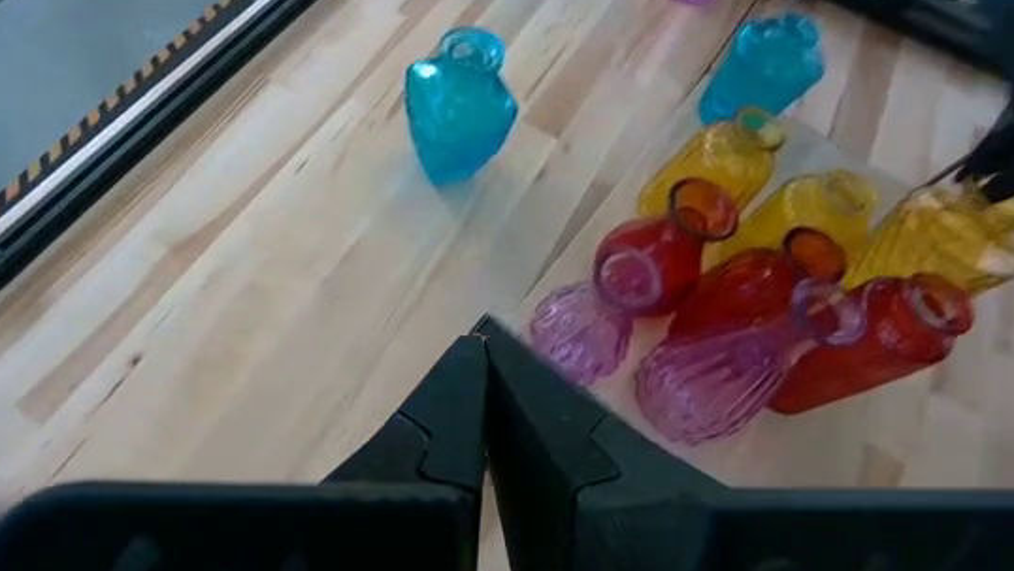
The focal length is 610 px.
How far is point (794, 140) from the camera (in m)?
0.586
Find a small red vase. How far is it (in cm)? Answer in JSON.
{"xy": [637, 287], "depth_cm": 32.8}
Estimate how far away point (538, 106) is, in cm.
57.1
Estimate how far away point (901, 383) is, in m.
0.479
